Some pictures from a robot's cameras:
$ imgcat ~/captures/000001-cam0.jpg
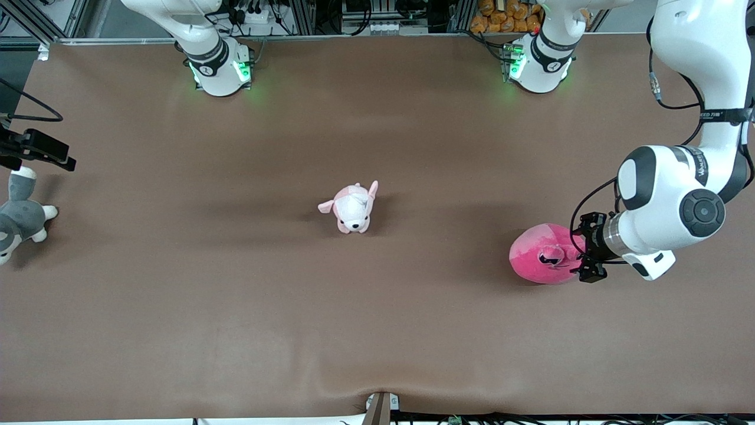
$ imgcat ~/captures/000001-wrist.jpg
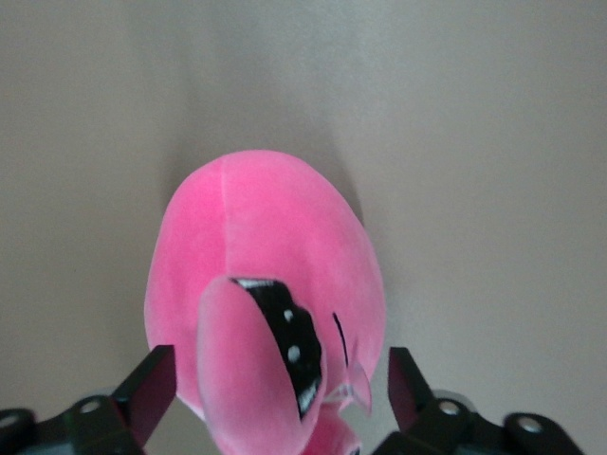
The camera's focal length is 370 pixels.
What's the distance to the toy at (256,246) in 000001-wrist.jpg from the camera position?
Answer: Around 16.4 centimeters.
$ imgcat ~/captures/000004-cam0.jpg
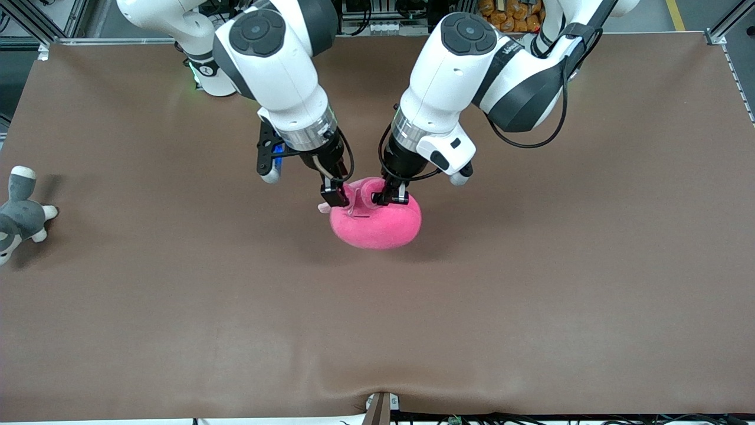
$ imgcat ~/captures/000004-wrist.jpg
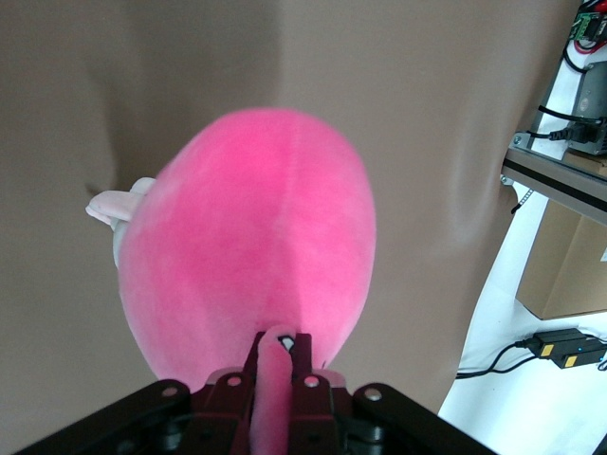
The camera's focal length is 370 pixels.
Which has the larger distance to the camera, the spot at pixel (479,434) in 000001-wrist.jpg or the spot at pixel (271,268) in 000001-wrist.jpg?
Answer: The spot at pixel (271,268) in 000001-wrist.jpg, I'd say.
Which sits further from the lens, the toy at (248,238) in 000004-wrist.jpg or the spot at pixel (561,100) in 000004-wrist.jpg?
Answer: The spot at pixel (561,100) in 000004-wrist.jpg sits farther back.
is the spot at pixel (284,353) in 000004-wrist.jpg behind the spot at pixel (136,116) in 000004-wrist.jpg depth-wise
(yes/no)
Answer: no
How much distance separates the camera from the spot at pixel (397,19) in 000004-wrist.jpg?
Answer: The camera is 44.2 centimeters from the spot at pixel (397,19) in 000004-wrist.jpg.
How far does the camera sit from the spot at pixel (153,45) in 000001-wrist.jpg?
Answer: Close to 22.1 centimeters.
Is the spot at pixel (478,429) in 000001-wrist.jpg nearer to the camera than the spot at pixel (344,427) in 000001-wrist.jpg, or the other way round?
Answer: It's the spot at pixel (478,429) in 000001-wrist.jpg.
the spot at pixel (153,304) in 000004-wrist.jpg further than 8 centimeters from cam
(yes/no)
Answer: yes
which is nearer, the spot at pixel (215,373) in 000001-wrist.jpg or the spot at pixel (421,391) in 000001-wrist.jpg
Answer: Looks like the spot at pixel (421,391) in 000001-wrist.jpg.
